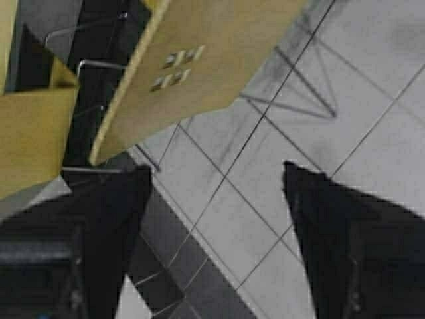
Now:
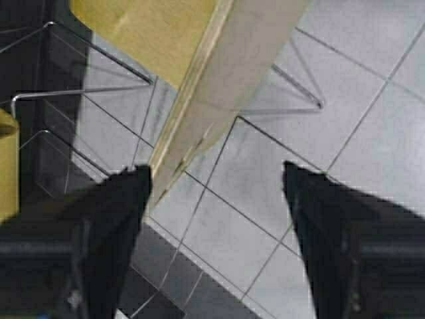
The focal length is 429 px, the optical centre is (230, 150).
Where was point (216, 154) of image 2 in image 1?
[239, 148]
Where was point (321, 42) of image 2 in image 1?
[344, 60]
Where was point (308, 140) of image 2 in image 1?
[319, 146]
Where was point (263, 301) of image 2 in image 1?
[256, 294]
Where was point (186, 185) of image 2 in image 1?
[208, 173]
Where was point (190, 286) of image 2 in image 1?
[194, 269]
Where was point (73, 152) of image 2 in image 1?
hidden
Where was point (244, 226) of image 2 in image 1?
[252, 218]
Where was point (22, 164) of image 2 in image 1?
[76, 133]
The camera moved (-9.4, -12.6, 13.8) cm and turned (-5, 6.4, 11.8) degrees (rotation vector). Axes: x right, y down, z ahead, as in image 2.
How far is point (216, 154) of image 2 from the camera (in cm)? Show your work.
Match in image 1: (239, 148)
Lens distortion: small
With the camera's turn undone = (239, 148) rotated by (5, -6.4, -11.8) degrees = (187, 114)
Parallax in y = 114 - 154 = -40 px
Pixels from centre = 114 - 150 = -36 px
Depth = (focal length * move down - pixels from centre * move ahead) / parallax = (429 * (-12.6) - (-36) * 13.8) / (-40) = (-5405.4 - (-496.8)) / (-40) = -4908.6 / (-40) = 122.7 cm
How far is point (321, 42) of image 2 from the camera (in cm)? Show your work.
Match in image 1: (344, 60)
Lens distortion: small
With the camera's turn undone = (344, 60) rotated by (5, -6.4, -11.8) degrees = (272, 6)
Parallax in x = 272 - 321 = -49 px
Pixels from centre = 272 - 230 = 42 px
Depth = (focal length * move right - pixels from centre * move ahead) / parallax = (429 * (-9.4) - 42 * 13.8) / (-49) = (-4032.6 - 579.6) / (-49) = -4612.2 / (-49) = 94.1 cm
